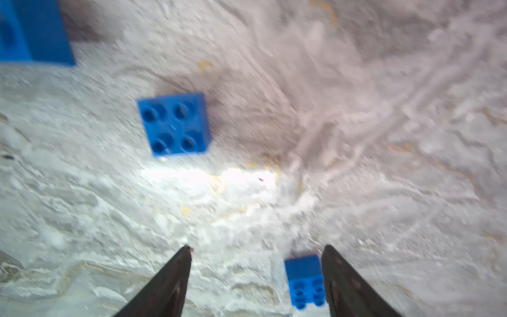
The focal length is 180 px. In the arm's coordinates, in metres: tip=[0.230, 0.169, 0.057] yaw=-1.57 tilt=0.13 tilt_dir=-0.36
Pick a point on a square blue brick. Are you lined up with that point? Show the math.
Square blue brick: pixel (173, 116)
Where the gripper would land: (252, 201)
Error right in the picture ≈ -0.042 m
Error up in the picture ≈ 0.067 m
Picture right, in the arm's axes = (cos(yaw), sin(yaw)) = (cos(-1.57), sin(-1.57)) = (0.001, -1.000)
Picture up, in the arm's axes = (-sin(yaw), cos(yaw)) = (1.000, 0.001)
Move = error right × picture right + error up × picture up = -0.042 × (0.001, -1.000) + 0.067 × (1.000, 0.001) = (0.067, 0.042) m
New position = tip + move = (0.230, 0.169) + (0.067, 0.042) = (0.297, 0.211) m
Length of the move = √(0.067² + 0.042²) = 0.079 m
Lined up (within 0.02 m)? 0.079 ≥ 0.02, so no
